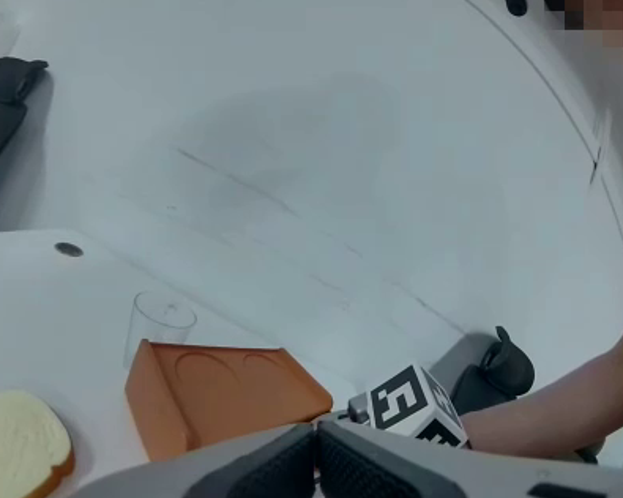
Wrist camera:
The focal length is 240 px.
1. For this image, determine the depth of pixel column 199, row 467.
0.049 meters
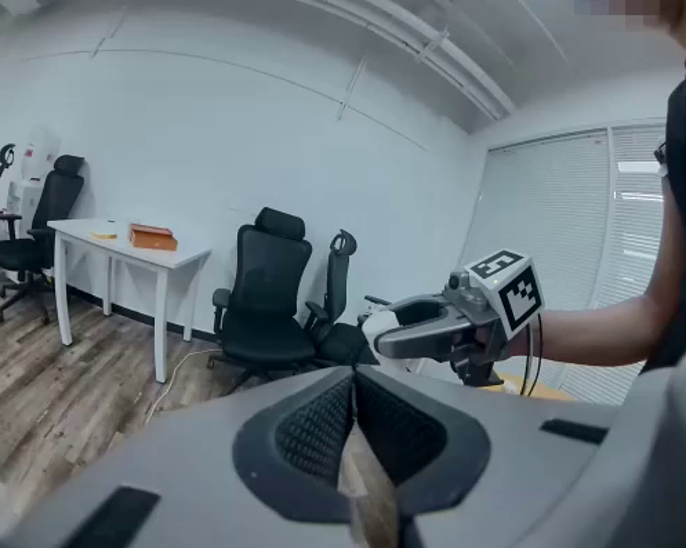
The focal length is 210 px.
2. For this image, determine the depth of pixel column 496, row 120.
1.421 meters
